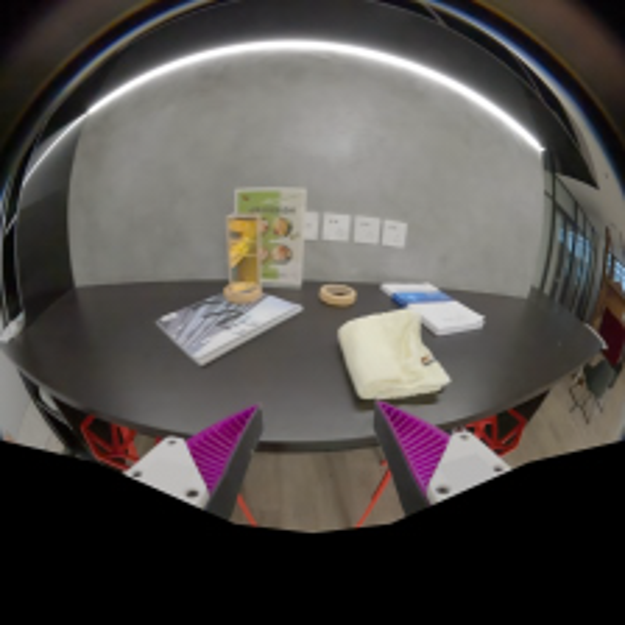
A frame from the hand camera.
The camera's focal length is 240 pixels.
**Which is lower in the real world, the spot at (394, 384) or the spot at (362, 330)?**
The spot at (394, 384).

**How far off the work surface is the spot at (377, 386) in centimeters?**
Approx. 2.5 cm.

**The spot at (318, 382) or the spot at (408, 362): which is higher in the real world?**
The spot at (408, 362).

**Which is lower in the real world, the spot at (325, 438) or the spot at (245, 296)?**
The spot at (325, 438).

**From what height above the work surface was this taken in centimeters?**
Approx. 27.9 cm.

